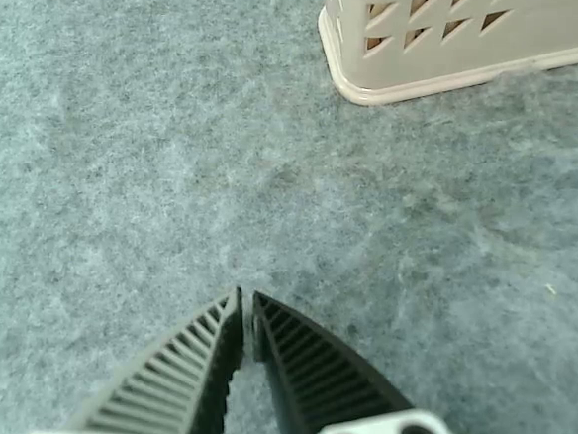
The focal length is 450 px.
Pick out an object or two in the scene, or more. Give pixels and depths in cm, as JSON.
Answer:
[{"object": "basket", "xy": [446, 46], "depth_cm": 16.5}]

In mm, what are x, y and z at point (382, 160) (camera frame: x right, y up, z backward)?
(35, 22, -171)

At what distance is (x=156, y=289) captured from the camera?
15.9 cm

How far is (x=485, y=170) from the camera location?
166mm

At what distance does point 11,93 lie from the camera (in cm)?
20.2

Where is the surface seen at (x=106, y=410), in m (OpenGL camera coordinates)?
(-0.033, -0.035, -0.080)

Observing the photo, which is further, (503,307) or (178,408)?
(503,307)

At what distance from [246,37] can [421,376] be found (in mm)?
156

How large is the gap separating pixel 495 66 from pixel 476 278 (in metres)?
0.085

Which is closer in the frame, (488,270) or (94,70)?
(488,270)

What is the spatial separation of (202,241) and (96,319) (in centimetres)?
4.5

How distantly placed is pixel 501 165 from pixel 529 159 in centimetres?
1.1

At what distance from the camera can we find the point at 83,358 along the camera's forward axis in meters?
0.152

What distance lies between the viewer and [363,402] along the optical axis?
0.270 ft

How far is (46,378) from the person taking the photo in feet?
0.494

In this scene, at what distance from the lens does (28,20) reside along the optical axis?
0.220m

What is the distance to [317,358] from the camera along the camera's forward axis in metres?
0.097

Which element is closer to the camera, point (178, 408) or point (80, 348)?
point (178, 408)
